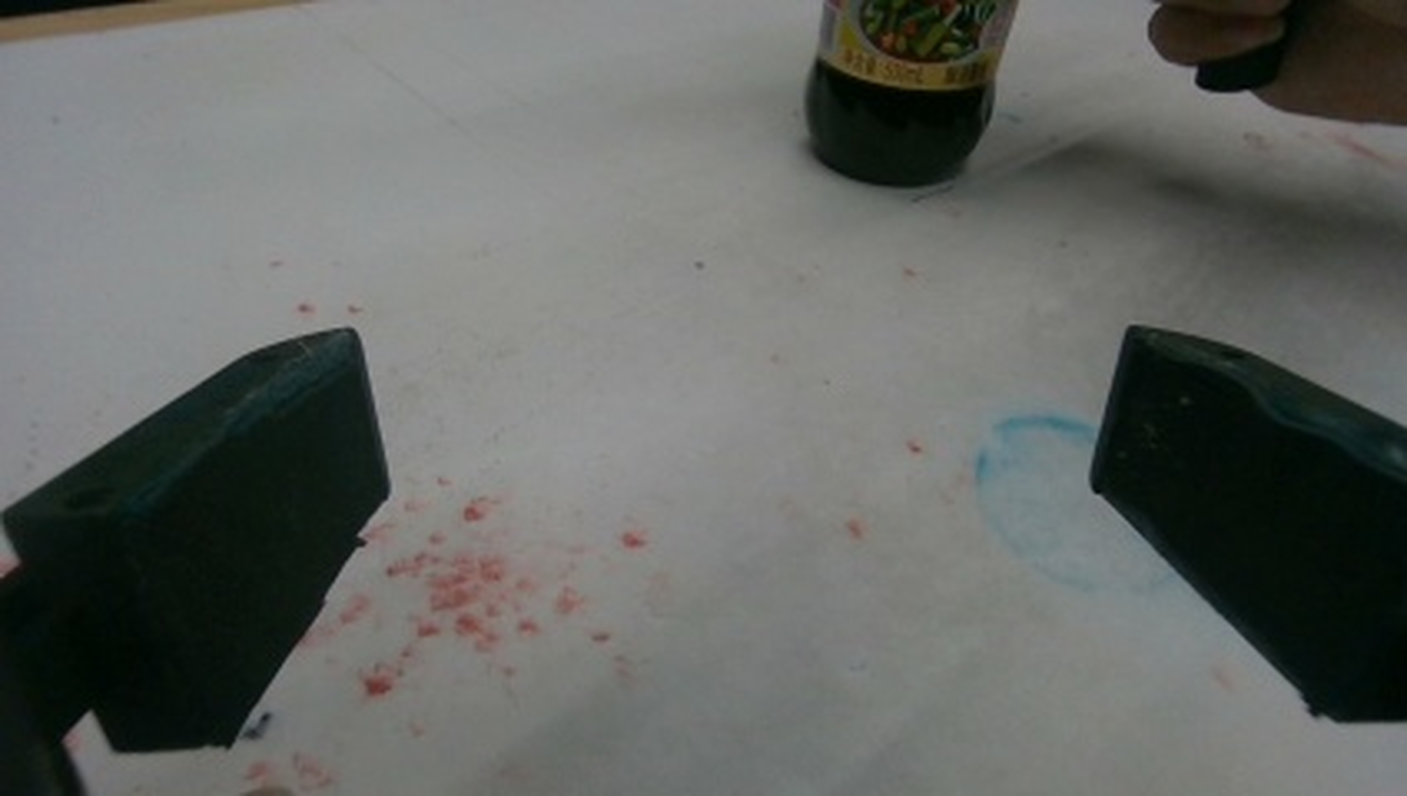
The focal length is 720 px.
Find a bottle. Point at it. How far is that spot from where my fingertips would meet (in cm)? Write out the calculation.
Where the fingertips would meet: pixel (735, 367), depth: about 10.8 cm
Bottle: pixel (900, 91), depth: about 23.0 cm
Ahead = object depth - fingertip depth = 23.0 - 10.8 = 12.2 cm
Right of the fingertips: about 5.8 cm
Down from the fingertips: about -9.4 cm
Total distance = sqrt(ahead^2 + right^2 + down^2) = sqrt(12.2^2 + 5.8^2 + (-9.4)^2) = 16.5 cm
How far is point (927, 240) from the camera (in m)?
0.23
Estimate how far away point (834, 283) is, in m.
0.21
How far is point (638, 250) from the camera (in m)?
0.22
